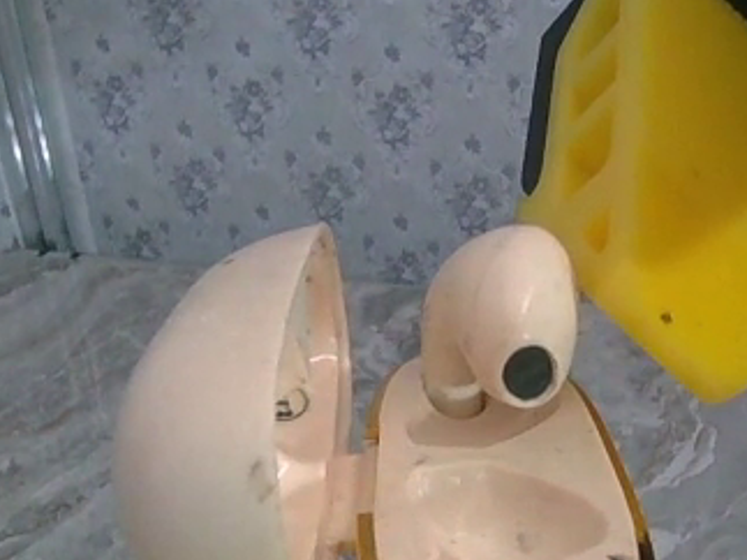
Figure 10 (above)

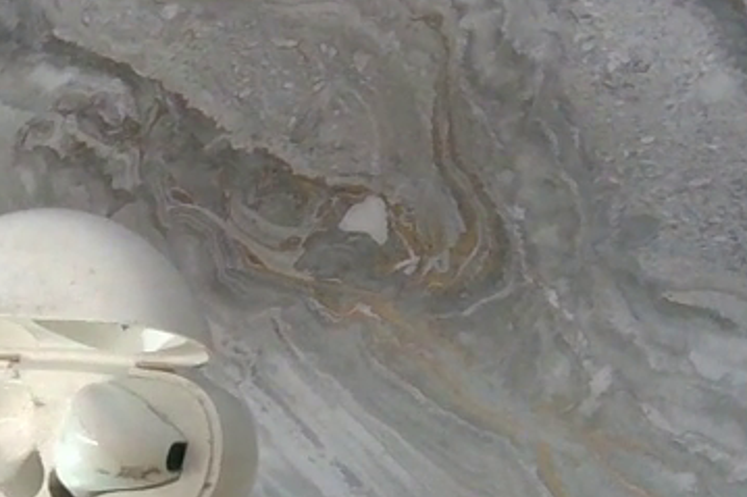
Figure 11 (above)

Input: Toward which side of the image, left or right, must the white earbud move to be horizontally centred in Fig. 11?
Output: Right.
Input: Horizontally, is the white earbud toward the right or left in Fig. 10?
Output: Right.
